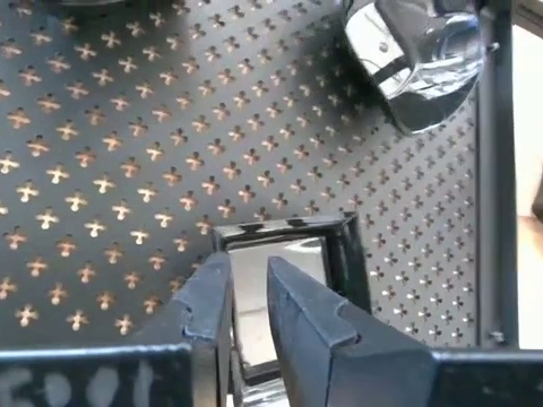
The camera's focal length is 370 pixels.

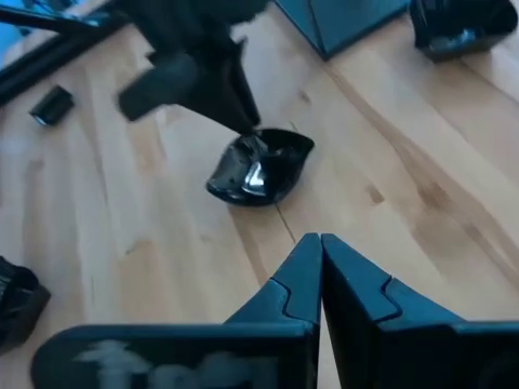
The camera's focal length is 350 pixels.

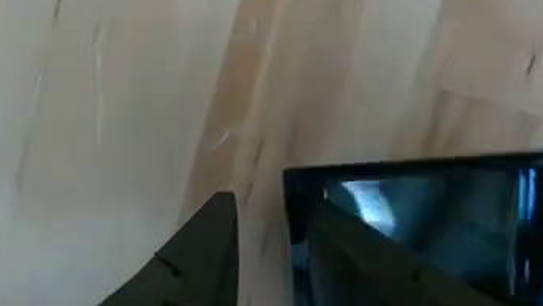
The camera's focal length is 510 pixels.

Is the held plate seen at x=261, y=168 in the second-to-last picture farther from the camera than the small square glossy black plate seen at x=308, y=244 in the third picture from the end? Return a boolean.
true
